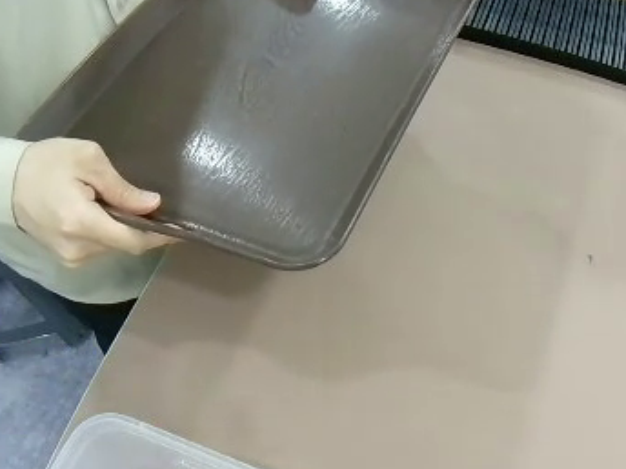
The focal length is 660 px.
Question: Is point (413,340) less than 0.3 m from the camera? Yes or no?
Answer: No

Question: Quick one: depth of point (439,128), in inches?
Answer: Approx. 29.1 in

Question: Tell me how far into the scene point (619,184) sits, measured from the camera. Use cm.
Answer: Approx. 68.6 cm

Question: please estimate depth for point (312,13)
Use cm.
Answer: Approx. 59.6 cm

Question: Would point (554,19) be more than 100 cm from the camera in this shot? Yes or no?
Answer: No

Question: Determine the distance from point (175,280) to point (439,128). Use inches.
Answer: Approx. 13.4 in

